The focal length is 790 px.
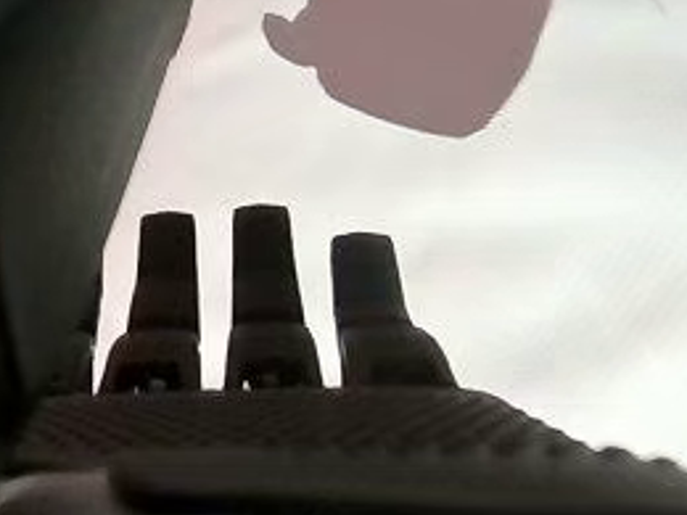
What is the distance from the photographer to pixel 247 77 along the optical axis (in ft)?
1.42

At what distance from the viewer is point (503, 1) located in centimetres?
35.4

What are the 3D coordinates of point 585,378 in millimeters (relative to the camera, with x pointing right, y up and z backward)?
(76, -39, -297)

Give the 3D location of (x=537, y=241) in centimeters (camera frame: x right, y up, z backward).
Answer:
(6.7, 0.7, -31.4)

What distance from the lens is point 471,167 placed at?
33.5 centimetres

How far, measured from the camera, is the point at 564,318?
0.30 meters

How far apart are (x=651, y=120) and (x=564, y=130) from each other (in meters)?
0.03

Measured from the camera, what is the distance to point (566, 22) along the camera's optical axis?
33.5 cm

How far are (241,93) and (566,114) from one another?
0.17 meters

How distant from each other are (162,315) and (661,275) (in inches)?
7.94

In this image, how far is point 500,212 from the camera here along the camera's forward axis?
12.77 inches

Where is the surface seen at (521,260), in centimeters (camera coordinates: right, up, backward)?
(6.2, 0.0, -31.7)

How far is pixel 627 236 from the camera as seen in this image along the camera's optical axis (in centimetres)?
29.8

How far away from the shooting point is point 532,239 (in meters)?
0.32

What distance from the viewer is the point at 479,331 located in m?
0.32
